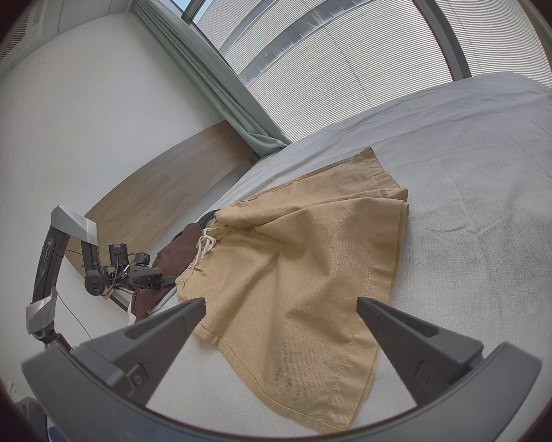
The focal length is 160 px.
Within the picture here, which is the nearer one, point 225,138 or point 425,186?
point 425,186

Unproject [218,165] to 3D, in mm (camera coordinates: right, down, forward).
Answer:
(-433, -407, 1140)

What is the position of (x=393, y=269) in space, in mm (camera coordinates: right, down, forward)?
(94, 39, 110)

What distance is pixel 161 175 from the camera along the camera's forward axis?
2.840 ft

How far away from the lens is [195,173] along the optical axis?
40.11 inches

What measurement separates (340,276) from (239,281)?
0.151m

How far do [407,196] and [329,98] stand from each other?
43.52 inches

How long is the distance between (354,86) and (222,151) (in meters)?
1.043

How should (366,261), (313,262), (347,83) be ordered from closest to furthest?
(366,261) < (313,262) < (347,83)

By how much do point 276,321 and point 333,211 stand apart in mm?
115

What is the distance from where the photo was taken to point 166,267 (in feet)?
1.401

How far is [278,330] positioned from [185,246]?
0.459m

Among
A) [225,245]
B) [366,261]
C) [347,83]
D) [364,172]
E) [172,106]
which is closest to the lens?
[366,261]

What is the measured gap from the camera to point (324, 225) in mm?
150

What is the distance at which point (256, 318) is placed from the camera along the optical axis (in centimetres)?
17.9

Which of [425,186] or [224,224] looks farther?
[224,224]

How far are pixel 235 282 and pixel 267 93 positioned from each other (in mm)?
1293

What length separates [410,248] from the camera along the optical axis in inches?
4.86

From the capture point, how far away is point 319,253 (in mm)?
141

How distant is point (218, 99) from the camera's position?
1.051 metres

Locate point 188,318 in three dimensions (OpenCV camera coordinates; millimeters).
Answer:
(-46, 51, 72)

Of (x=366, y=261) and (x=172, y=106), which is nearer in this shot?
(x=366, y=261)

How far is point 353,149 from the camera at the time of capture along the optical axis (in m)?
0.386
